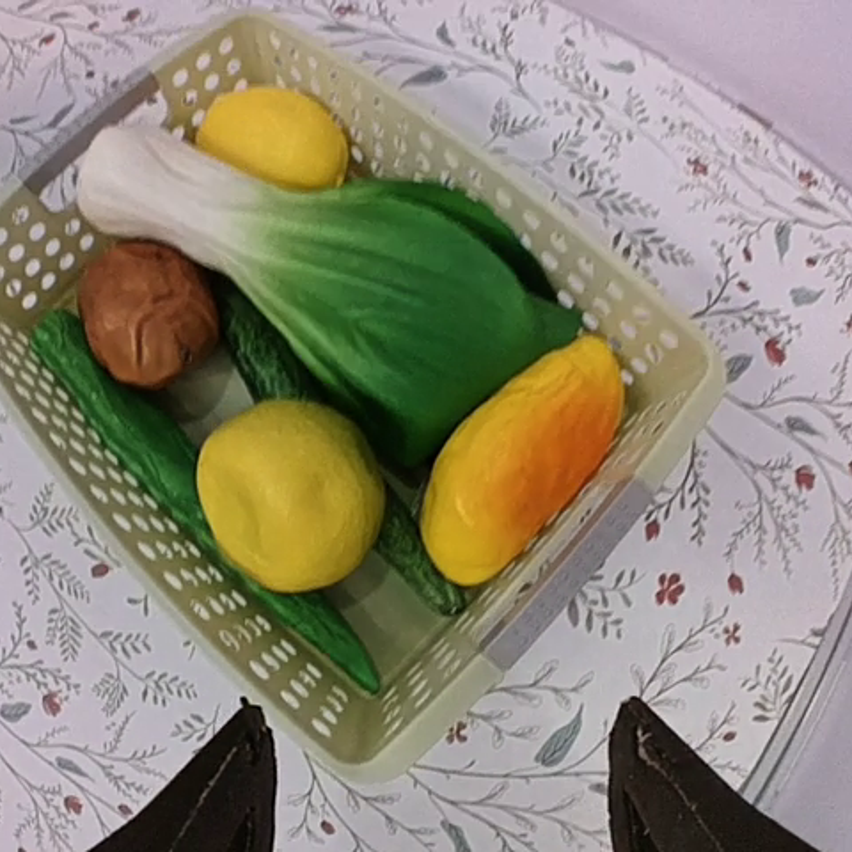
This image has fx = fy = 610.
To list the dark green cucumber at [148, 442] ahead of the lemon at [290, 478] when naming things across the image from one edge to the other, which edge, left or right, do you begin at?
left
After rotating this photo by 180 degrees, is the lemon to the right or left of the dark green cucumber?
left
